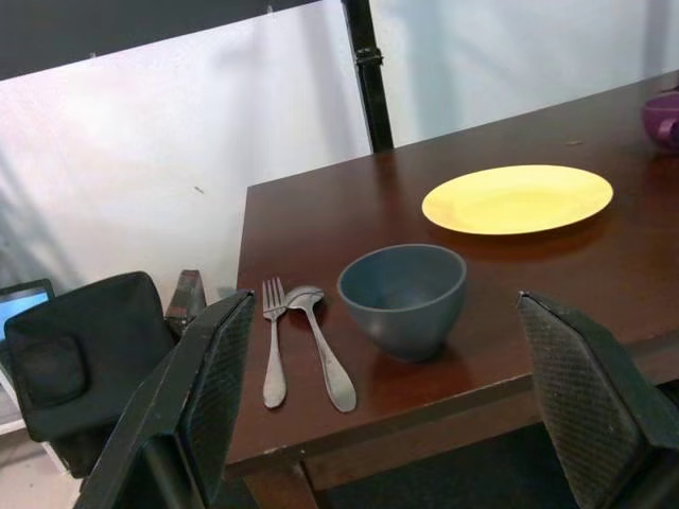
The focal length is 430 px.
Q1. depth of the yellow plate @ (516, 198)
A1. around 0.513 metres

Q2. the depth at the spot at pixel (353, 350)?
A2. around 0.340 metres

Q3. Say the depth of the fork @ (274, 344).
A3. around 0.367 metres

